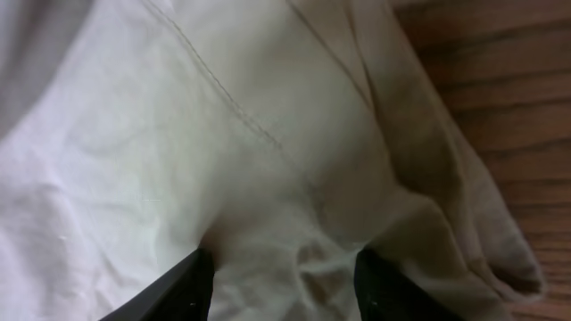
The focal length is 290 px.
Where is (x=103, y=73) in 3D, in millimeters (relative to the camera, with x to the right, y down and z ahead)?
(-62, -29, 98)

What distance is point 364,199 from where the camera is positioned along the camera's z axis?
88 millimetres

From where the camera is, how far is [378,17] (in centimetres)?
7.4

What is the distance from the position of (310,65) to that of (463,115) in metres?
0.04

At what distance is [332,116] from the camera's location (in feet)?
0.28

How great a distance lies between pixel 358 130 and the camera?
3.28 inches

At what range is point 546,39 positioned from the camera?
0.07m

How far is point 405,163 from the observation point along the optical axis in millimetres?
84

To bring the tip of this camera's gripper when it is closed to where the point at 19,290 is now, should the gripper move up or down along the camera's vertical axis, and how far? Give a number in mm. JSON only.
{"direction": "down", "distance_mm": 37}

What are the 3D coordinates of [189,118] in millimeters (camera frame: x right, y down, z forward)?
(-30, -13, 94)

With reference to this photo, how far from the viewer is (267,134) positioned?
0.09 m

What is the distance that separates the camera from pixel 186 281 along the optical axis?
73 millimetres

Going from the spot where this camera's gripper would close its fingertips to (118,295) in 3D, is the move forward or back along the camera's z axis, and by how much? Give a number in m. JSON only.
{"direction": "forward", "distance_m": 0.041}

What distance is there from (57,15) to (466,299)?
16.3 centimetres

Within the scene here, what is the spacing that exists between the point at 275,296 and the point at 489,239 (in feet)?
0.24

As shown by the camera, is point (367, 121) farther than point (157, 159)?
No

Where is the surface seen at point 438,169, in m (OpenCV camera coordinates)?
(0.045, 0.003, 0.082)

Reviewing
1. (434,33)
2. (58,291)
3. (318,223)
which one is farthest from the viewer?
(58,291)

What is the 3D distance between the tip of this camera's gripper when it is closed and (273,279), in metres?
0.01

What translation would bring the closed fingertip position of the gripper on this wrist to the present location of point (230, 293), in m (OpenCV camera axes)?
(-0.020, 0.017, 0.016)

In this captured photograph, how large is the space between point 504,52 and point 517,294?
0.246 feet

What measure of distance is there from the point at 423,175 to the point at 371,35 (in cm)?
4.2

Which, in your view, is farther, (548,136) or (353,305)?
(353,305)

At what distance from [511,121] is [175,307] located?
9.6cm

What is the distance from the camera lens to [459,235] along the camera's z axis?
0.09 meters

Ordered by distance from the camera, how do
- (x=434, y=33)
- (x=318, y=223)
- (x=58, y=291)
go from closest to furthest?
(x=434, y=33), (x=318, y=223), (x=58, y=291)

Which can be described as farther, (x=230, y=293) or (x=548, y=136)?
(x=230, y=293)
